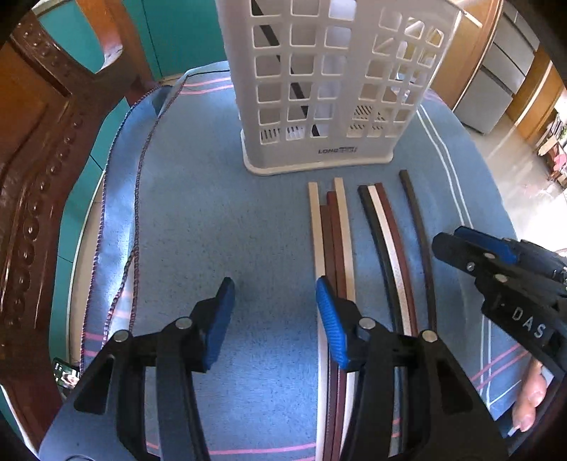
camera-to-spot at pixel 156,131 distance (centimetres): 16
the spot at pixel 434,123 camera distance (centimetres): 18
the spot at pixel 156,131 to the spot at pixel 434,123 straight line (centimetres): 30
the spot at pixel 272,361 or the spot at pixel 210,310 in front: spot at pixel 210,310
the spot at pixel 226,384 camera range (centimetres): 10
camera-to-spot at pixel 256,70 distance (centimetres): 9
viewer distance to the spot at pixel 197,379 (centimetres): 10
